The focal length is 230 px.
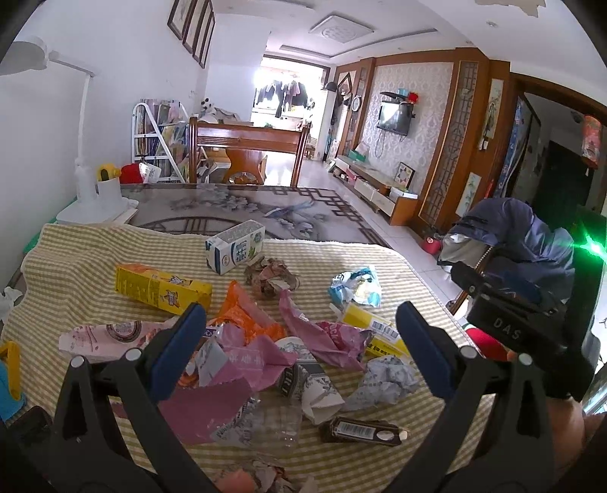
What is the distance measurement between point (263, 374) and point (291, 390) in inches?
1.38

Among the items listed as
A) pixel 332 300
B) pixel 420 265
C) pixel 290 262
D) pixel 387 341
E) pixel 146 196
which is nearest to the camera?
pixel 387 341

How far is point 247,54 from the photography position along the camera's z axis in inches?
104.17

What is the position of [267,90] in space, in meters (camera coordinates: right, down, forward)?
(-0.777, -3.326, 4.473)

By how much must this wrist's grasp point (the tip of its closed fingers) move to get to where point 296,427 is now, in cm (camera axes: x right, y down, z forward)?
(-0.4, 11.9, 1.2)

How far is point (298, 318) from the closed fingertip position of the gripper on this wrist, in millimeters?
143

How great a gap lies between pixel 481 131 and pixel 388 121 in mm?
1648

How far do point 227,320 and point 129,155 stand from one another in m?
1.109

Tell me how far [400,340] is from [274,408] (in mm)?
184

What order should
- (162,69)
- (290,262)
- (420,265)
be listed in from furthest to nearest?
(420,265)
(162,69)
(290,262)

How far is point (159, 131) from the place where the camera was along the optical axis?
88.0 cm

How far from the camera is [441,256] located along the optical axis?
827 mm

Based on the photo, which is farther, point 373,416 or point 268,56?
point 268,56

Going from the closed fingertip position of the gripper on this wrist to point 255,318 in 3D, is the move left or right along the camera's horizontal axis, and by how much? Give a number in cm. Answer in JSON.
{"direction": "left", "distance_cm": 5.5}

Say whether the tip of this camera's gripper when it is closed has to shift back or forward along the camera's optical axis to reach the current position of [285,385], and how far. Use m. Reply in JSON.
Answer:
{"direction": "forward", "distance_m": 0.047}

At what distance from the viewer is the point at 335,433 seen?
5.77 inches

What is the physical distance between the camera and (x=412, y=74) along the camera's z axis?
2470 millimetres

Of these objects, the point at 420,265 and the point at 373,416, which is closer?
the point at 373,416

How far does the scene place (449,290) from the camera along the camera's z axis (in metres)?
1.717

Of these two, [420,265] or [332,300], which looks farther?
[420,265]

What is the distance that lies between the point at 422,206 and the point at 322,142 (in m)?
3.119

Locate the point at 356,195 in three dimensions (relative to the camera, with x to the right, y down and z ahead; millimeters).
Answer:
(815, -641, 3387)

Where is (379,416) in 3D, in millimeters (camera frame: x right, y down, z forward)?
(88, 203, 198)

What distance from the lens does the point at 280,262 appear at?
0.324 meters

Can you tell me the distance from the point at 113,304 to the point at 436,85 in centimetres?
339.2

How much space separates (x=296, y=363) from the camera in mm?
190

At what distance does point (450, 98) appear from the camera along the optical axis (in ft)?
6.297
